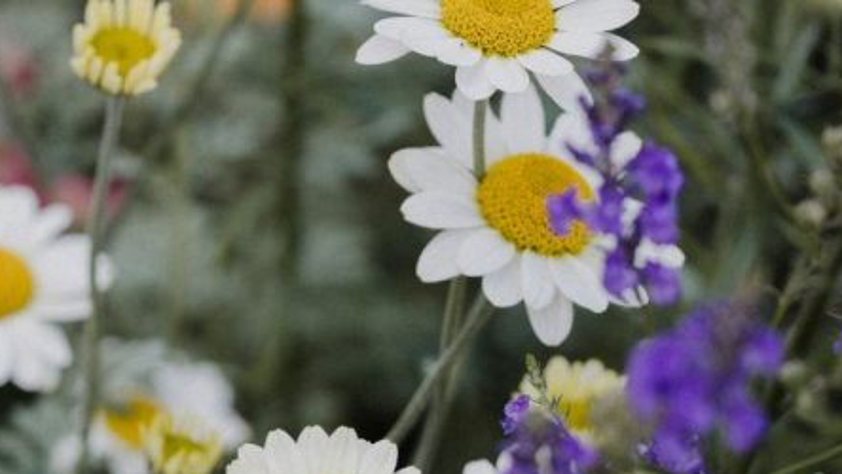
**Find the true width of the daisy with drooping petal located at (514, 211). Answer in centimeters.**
3.8 centimeters

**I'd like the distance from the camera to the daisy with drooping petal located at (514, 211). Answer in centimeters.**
40.6 centimeters

